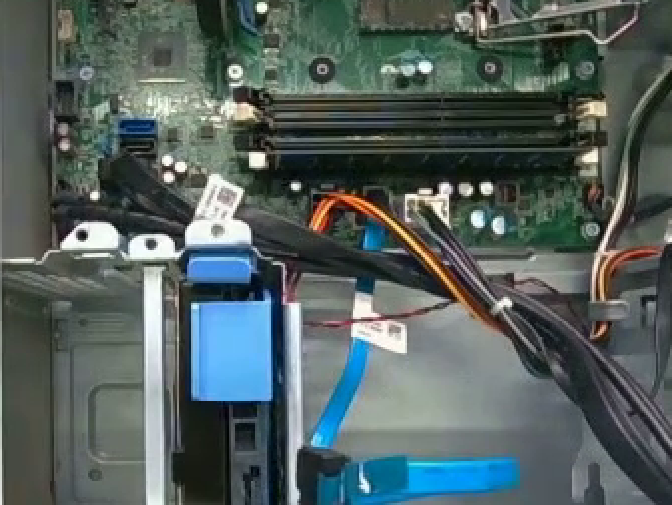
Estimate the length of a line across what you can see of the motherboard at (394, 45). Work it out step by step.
Real span ≈ 24.4 cm
Endpoints: (54, 45), (599, 45)
Span in pixels = 599 - 54 = 545 px
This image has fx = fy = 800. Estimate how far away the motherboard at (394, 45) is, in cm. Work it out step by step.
Depth = focal length · real span / span in pixels = 800 · 24.4 / 545 = 35.8 cm
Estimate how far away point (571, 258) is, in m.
0.361
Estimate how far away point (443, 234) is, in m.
0.309
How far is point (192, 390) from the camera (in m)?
0.212
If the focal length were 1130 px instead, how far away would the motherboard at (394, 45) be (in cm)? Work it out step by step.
Depth = focal length · real span / span in pixels = 1130 · 24.4 / 545 = 50.6 cm
